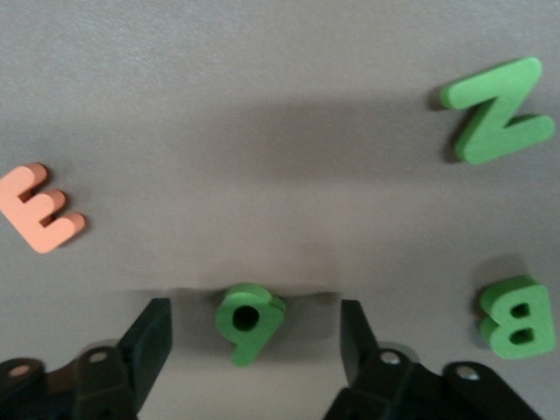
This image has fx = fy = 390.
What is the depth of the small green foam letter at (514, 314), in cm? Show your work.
Physical size: about 3.2 cm
Opposite edges: (508, 279), (521, 356)
Size in the image = sqrt((521 - 508)^2 + (356 - 279)^2) = 78 px
Depth = focal length * physical size / size in the image = 390 * 3.2 / 78 = 16.0 cm
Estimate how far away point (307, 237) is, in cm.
15.3
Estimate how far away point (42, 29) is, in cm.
13.6
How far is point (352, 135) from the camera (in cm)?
14.3
